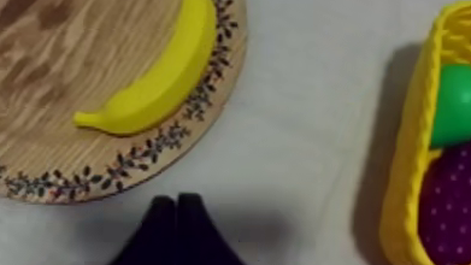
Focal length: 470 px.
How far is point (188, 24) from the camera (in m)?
0.34
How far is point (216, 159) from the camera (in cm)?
35.5
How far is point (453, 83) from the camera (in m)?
0.32
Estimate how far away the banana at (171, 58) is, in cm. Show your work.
True size ~ 12.5 cm
Opposite edges: (107, 133), (215, 8)
Size in pixels = sqrt((215 - 107)**2 + (133 - 8)**2) = 165 px
Distance = focal length * true size / size in pixels = 470 * 12.5 / 165 = 35.6 cm
